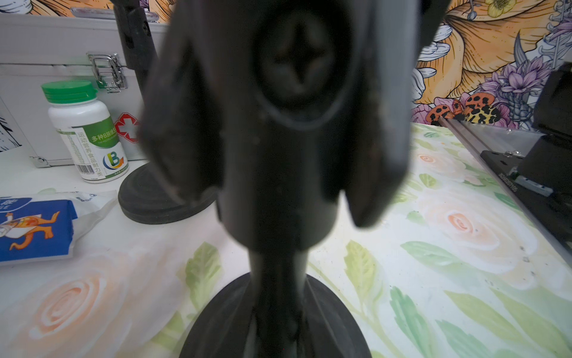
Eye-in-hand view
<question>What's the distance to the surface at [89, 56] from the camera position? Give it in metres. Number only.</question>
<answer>0.228</answer>
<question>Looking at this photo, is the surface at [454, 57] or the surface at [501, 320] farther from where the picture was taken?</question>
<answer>surface at [454, 57]</answer>
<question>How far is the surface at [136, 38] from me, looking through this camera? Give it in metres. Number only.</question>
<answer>0.165</answer>
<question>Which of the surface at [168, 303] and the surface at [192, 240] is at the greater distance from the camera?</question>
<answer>surface at [192, 240]</answer>
